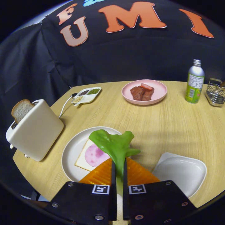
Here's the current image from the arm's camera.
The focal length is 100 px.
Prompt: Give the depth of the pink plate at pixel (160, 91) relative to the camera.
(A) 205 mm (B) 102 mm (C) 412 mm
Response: C

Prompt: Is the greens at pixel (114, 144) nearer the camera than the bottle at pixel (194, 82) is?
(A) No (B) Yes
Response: B

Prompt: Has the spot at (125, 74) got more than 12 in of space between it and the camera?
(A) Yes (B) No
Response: A

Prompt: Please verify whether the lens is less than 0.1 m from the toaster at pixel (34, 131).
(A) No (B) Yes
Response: A

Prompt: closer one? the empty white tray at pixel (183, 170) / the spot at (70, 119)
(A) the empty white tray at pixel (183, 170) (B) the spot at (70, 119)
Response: A

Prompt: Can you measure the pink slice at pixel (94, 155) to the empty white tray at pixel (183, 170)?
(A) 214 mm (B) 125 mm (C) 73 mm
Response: A

